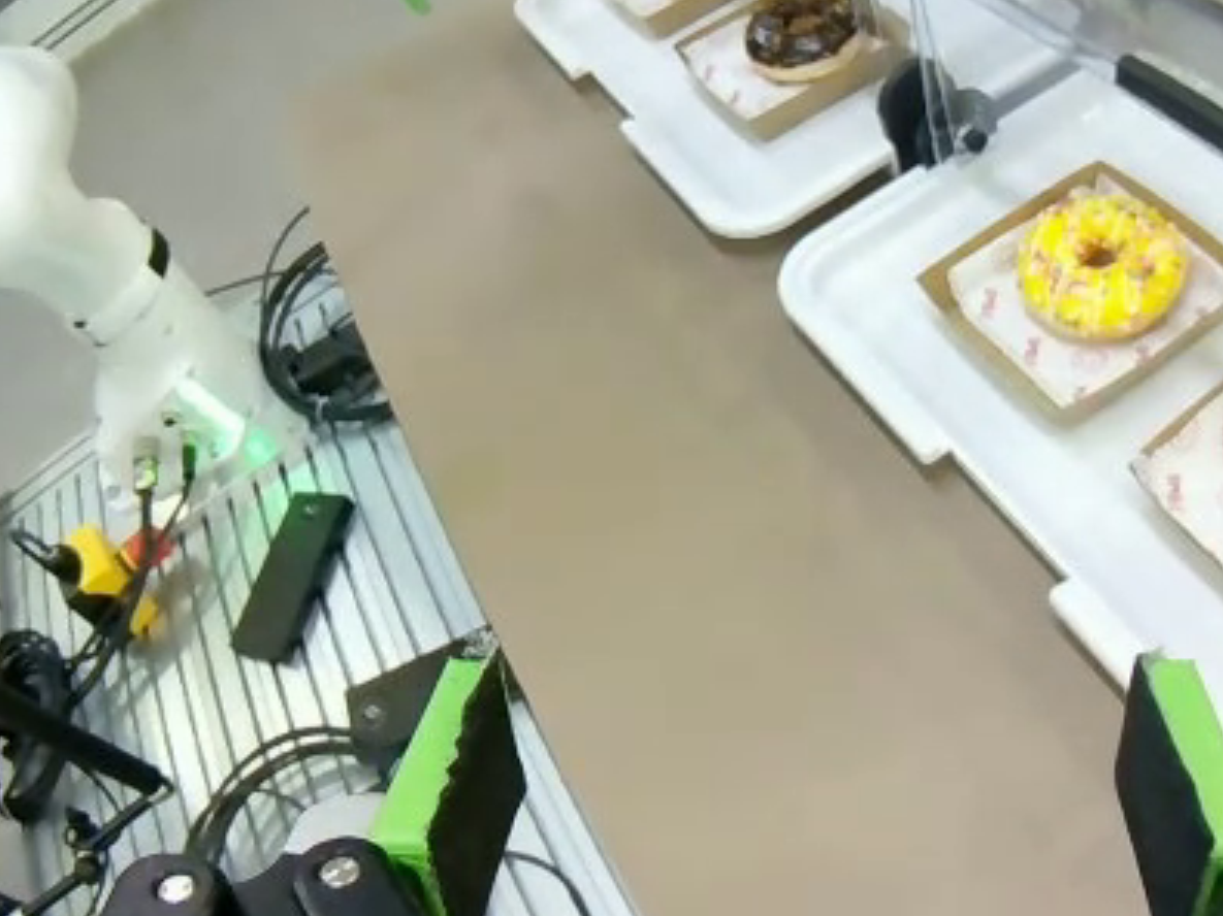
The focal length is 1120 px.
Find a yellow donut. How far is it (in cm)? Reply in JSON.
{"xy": [1100, 258], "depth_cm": 60.5}
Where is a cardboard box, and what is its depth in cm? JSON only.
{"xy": [763, 106], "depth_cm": 79.9}
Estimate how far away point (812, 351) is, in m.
0.660
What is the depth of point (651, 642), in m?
0.572
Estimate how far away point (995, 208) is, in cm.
67.1
